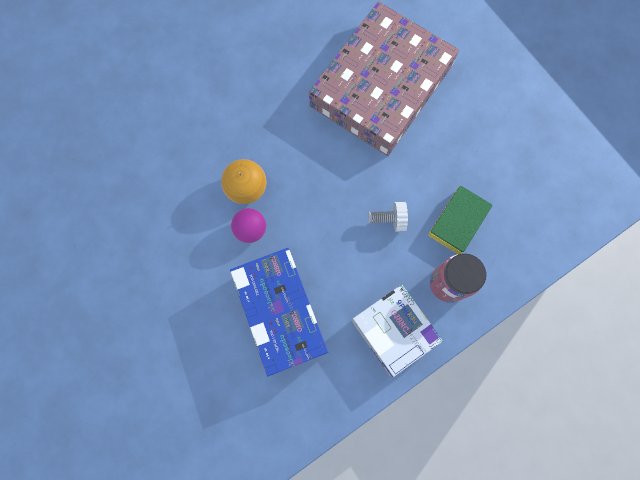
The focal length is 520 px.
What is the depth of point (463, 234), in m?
0.830
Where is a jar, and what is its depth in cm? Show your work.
Position in the image: (458, 278)
Edges: (448, 259), (467, 296)
Apparent size = √((467 - 448)² + (296 - 259)²) = 42 px
True size ≈ 5.8 cm
Depth = focal length × true size / apparent size = 520 × 5.8 / 42 = 71.8 cm
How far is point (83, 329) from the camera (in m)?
0.828
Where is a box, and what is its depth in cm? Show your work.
Position in the image: (278, 312)
Edges: (258, 259), (297, 364)
Apparent size = √((297 - 258)² + (364 - 259)²) = 112 px
True size ≈ 16.7 cm
Depth = focal length × true size / apparent size = 520 × 16.7 / 112 = 77.5 cm
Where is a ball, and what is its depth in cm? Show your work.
Position in the image: (248, 225)
Edges: (231, 225), (265, 225)
Apparent size = 265 - 231 = 34 px
True size ≈ 5.3 cm
Depth = focal length × true size / apparent size = 520 × 5.3 / 34 = 81.1 cm
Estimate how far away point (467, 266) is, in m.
0.738
